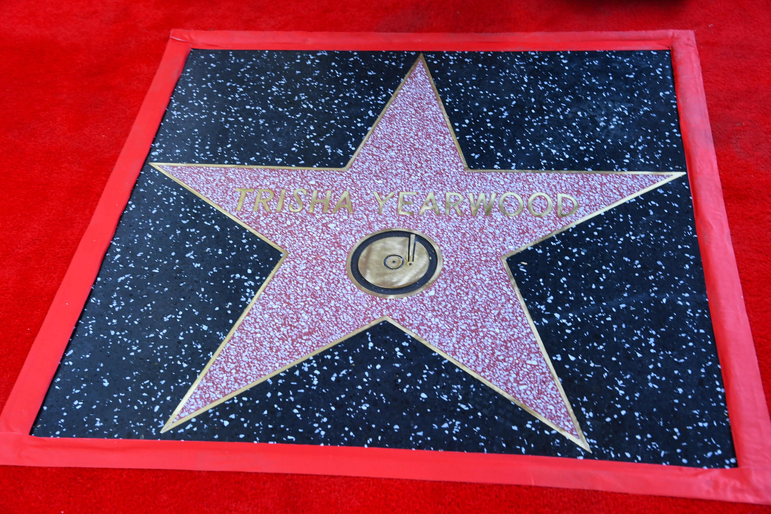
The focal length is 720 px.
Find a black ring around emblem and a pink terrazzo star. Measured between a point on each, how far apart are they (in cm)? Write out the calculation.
Black ring around emblem: pixel (393, 290), depth ≈ 113.5 cm
Pink terrazzo star: pixel (463, 243), depth ≈ 117.8 cm
Offset across the image ≈ 13.8 cm
Depth offset = 117.8 - 113.5 = 4.3 cm
Straight-line distance = √(offset across the image² + depth offset²) = √(13.8² + 4.3²) = 14.5 cm
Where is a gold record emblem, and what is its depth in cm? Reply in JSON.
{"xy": [394, 263], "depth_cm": 116.1}
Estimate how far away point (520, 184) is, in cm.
124.0
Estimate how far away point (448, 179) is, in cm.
125.7
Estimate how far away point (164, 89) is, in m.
1.413
